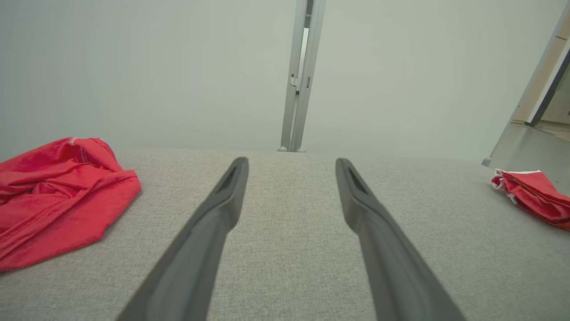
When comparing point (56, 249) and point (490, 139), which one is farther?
point (490, 139)

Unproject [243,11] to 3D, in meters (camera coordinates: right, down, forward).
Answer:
(-0.115, -0.403, 0.614)

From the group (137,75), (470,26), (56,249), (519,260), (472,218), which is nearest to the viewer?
(56,249)

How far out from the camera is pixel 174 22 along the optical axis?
1.969ft

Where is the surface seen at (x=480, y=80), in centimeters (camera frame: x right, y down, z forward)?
(75.9, -27.8, 80.4)

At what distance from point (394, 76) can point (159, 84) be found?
2.555 feet

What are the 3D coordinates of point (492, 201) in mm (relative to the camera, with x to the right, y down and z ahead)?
(401, 95, 400)

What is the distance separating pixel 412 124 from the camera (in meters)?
0.848

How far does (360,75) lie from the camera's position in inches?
28.93

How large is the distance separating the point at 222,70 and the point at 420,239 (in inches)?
25.86

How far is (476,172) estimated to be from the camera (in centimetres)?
53.1

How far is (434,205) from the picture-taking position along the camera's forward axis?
0.361 metres

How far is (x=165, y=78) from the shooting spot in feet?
2.166

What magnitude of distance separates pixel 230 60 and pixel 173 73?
0.177 meters

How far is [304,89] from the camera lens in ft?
2.405

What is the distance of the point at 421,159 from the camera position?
0.557 m

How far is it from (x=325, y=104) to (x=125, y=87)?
0.642 meters

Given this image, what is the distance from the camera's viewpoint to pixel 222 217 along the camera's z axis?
2.94 inches

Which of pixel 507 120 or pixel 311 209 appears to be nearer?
pixel 311 209

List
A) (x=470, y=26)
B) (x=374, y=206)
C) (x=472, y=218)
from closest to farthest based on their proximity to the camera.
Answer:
(x=374, y=206), (x=472, y=218), (x=470, y=26)

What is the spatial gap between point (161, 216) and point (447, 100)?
1.001 metres

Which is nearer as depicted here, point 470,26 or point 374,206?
point 374,206

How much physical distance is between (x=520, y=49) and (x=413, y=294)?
1.210 m
